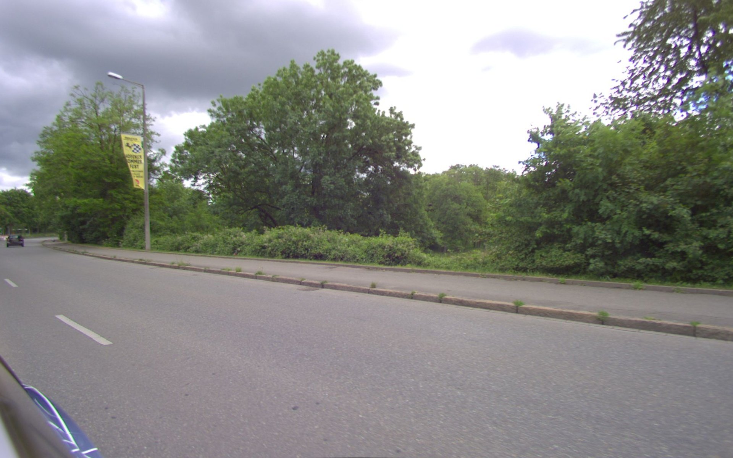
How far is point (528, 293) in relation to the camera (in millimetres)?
7055

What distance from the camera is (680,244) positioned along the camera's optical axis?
298 inches

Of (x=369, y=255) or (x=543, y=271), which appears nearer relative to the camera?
(x=543, y=271)

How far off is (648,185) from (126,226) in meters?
38.9

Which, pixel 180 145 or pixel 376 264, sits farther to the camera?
pixel 180 145

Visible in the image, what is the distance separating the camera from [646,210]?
781 cm

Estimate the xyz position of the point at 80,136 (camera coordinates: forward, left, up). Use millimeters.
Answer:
(31856, 23430, 7426)

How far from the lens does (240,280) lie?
10.9 m

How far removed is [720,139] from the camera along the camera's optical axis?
24.8 feet

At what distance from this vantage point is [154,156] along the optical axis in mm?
39023

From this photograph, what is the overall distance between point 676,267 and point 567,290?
2860 mm

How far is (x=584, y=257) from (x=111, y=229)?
3887 centimetres

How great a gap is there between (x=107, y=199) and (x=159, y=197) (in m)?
4.30

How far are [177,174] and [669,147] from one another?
31.5 m

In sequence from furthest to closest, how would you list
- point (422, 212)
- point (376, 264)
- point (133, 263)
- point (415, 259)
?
point (422, 212) > point (133, 263) > point (415, 259) > point (376, 264)

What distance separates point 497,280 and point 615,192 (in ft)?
10.4

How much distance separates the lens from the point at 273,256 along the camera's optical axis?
1696cm

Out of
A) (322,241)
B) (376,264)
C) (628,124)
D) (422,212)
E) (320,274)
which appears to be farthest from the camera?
(422,212)

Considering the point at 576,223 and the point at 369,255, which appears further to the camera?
the point at 369,255

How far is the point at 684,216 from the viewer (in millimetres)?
7836

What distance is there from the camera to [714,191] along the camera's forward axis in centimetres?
778

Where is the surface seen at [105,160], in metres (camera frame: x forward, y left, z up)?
(31.68, 21.19, 5.48)

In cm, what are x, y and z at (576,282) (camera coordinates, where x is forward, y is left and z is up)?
(798, -453, -111)
